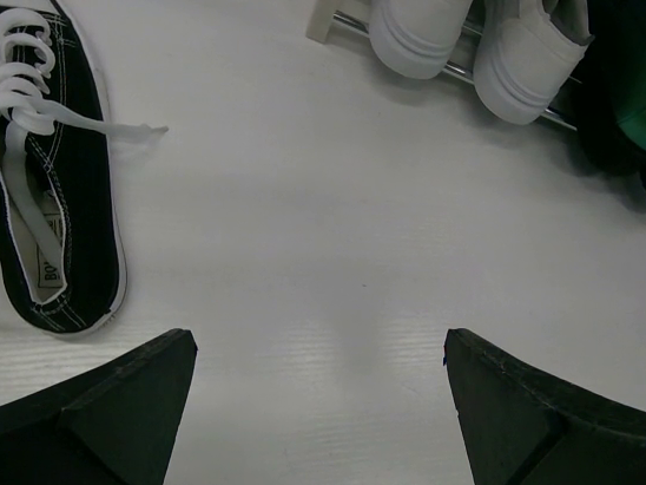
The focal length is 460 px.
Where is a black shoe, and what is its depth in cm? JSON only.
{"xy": [31, 92], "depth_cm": 23.7}
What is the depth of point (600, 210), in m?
0.456
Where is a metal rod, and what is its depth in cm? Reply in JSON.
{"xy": [342, 20], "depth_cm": 37.7}
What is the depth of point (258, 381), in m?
0.314
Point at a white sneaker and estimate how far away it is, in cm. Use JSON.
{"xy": [536, 39], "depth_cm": 34.2}
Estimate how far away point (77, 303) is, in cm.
23.4
